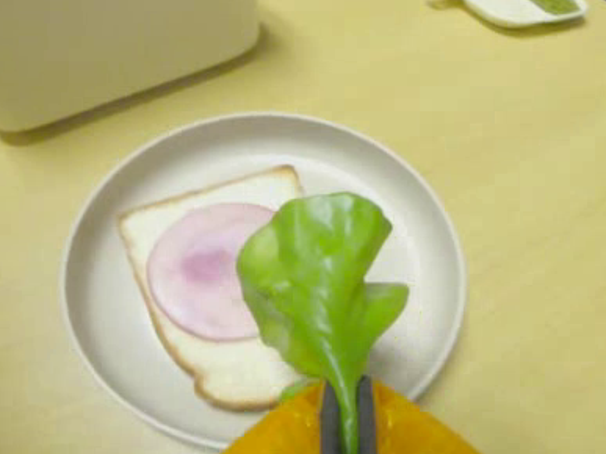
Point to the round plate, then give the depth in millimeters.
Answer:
(423, 237), 278 millimeters

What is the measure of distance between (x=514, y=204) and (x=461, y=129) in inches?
3.13

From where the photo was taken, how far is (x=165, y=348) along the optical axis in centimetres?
22.9

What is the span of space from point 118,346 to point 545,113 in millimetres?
358

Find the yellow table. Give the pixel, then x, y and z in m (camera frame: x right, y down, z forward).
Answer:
(580, 268), at (0.172, 0.032, 0.287)

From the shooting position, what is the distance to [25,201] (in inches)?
12.07

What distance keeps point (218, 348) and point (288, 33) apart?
12.45 inches

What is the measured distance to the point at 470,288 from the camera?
28.2cm

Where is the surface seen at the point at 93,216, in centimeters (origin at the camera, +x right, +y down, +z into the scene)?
(-11.3, -0.5, 26.1)

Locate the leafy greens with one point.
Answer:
(313, 276)

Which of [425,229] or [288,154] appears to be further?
[288,154]

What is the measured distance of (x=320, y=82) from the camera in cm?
37.9

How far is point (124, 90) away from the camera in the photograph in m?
0.341

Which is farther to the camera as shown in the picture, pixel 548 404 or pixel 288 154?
pixel 288 154

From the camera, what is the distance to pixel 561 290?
279mm

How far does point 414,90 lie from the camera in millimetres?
378

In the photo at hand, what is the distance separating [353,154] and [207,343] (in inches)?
5.99

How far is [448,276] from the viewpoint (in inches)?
10.09

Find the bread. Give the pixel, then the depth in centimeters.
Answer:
[147, 229], 25.9 centimeters

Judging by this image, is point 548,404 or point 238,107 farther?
point 238,107

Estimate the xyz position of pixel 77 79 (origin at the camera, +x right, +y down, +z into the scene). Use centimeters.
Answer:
(-15.5, -11.1, 31.1)
